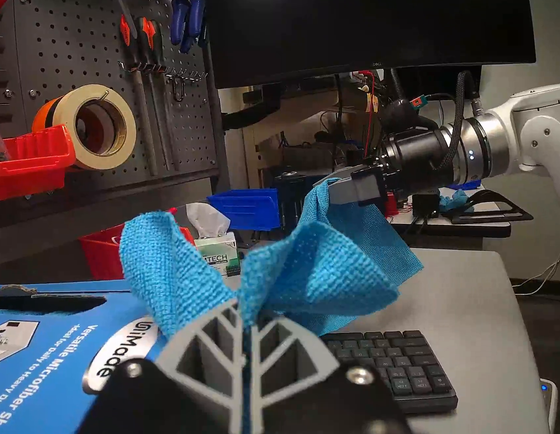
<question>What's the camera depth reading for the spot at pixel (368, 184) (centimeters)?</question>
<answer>approx. 35.2 centimetres</answer>
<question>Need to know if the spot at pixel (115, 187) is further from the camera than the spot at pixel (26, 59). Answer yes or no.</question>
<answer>yes</answer>
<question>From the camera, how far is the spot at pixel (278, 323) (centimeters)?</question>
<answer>approx. 10.6 centimetres</answer>
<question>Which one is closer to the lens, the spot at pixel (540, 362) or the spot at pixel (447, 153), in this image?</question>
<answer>the spot at pixel (447, 153)</answer>
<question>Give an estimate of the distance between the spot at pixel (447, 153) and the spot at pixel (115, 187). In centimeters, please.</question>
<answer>approx. 52.6 centimetres</answer>
